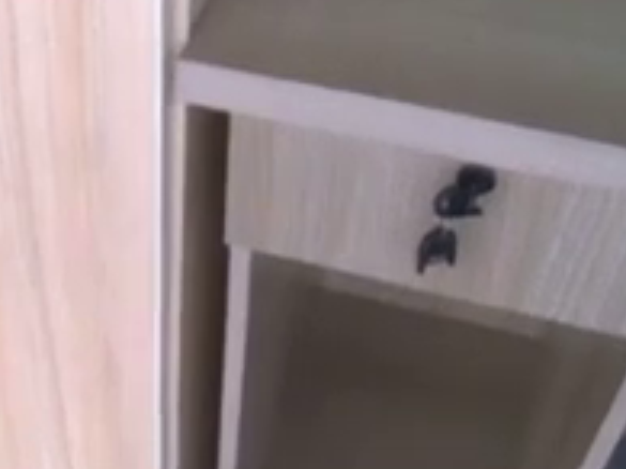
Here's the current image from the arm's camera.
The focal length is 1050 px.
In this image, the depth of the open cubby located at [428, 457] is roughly 109.7 cm.
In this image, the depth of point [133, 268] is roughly 70.4 cm.
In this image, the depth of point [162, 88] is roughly 60.4 cm.
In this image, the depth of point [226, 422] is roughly 84.0 cm.
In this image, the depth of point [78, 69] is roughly 60.7 cm.
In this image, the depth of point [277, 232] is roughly 67.7 cm.
